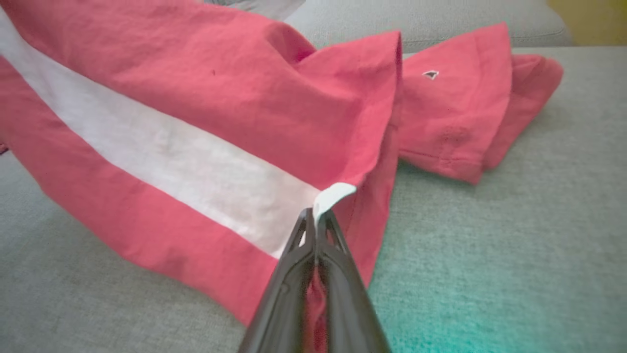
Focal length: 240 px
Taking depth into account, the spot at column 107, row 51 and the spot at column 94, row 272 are 4.7 inches apart.
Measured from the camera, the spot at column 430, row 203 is 4.5 inches away.
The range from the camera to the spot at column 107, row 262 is 5.0 inches.
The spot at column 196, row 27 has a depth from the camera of 5.1 inches.
